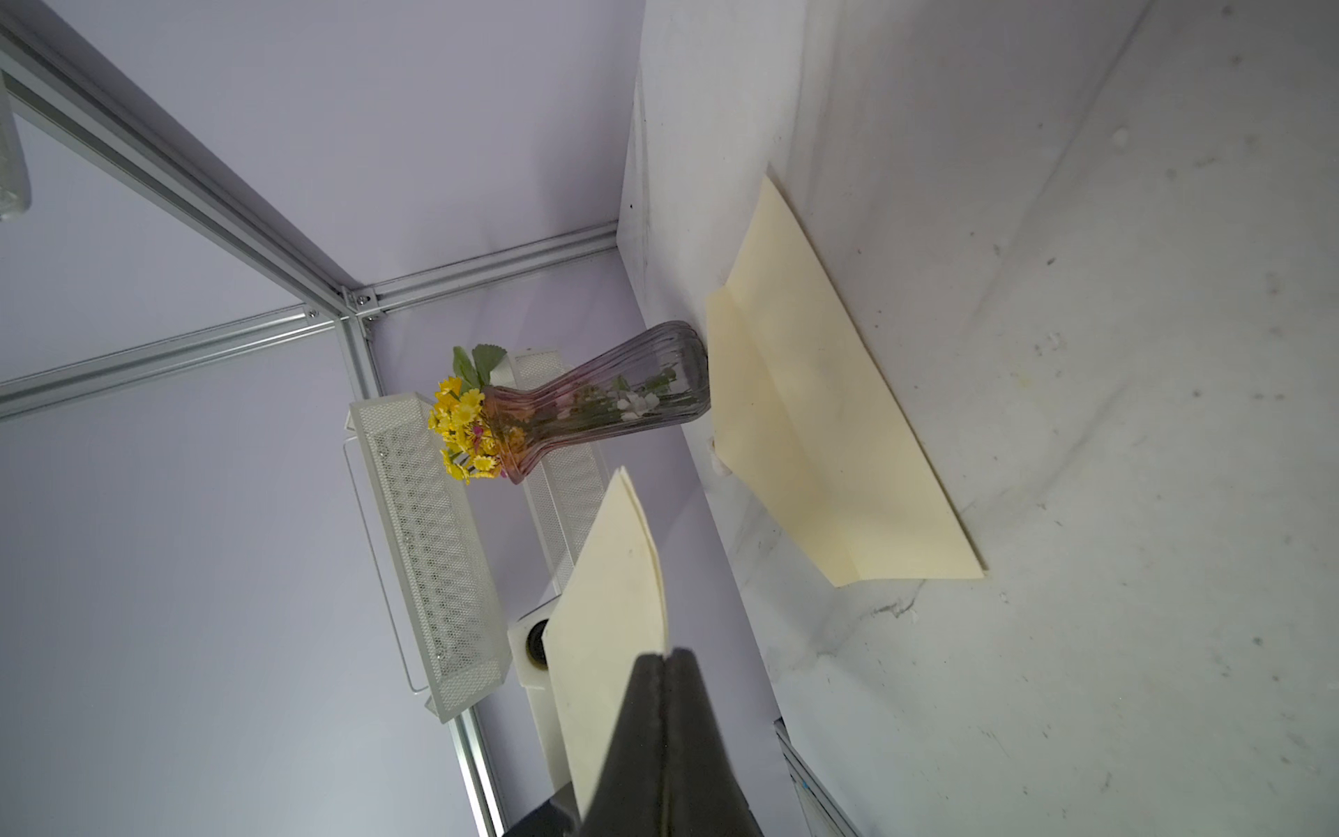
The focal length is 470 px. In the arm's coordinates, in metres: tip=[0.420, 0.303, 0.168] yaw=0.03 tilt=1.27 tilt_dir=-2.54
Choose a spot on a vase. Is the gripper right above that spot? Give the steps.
Vase: pixel (634, 390)
Going straight down, the gripper lands at: (1205, 439)
Gap right in the image: about -0.250 m
Gap up in the image: about -0.278 m (measured in the arm's xy plane; from this camera angle, the point appears above the landing spot)
Image right, in the arm's axes = (cos(yaw), sin(yaw)) = (cos(0.03), sin(0.03)) = (1.000, 0.030)
Image up, in the arm's axes = (-sin(yaw), cos(yaw)) = (-0.030, 1.000)
Move = gap right * image right + gap up * image up = -0.250 * (1.000, 0.030) + (-0.278) * (-0.030, 1.000) = (-0.242, -0.286) m
Goal = tip + move = (0.420, 0.303) + (-0.242, -0.286) = (0.178, 0.017) m
Length of the move = sqrt((-0.242)^2 + (-0.286)^2) = 0.375 m
Lined up (within 0.02 m)? 0.375 >= 0.02, so no
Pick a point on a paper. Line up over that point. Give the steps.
Paper: pixel (816, 440)
Going straight down, the gripper lands at: (1205, 439)
Gap right in the image: about -0.101 m
Gap up in the image: about -0.169 m
Image right, in the arm's axes = (cos(yaw), sin(yaw)) = (cos(0.03), sin(0.03)) = (1.000, 0.030)
Image up, in the arm's axes = (-sin(yaw), cos(yaw)) = (-0.030, 1.000)
Move = gap right * image right + gap up * image up = -0.101 * (1.000, 0.030) + (-0.169) * (-0.030, 1.000) = (-0.096, -0.172) m
Goal = tip + move = (0.420, 0.303) + (-0.096, -0.172) = (0.324, 0.131) m
Length of the move = sqrt((-0.096)^2 + (-0.172)^2) = 0.197 m
Lined up already (within 0.02 m)? 0.197 >= 0.02, so no
